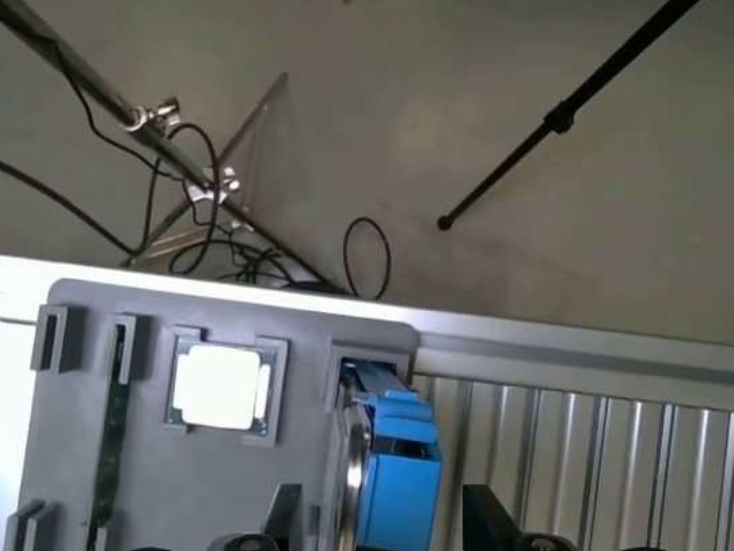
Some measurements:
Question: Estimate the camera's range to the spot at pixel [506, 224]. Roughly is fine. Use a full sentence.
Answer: The distance from the camera to the spot at pixel [506, 224] is 46 in.

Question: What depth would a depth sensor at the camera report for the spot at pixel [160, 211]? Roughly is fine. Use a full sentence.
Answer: Measured from the camera, the spot at pixel [160, 211] is 44 in away.

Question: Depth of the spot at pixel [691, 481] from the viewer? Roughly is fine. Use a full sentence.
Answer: The distance between the lens and the spot at pixel [691, 481] is 12 in.

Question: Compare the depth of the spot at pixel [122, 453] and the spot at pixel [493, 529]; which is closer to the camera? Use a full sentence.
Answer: Looking at the spot at pixel [122, 453] and the spot at pixel [493, 529], the camera sits closer to the spot at pixel [493, 529].

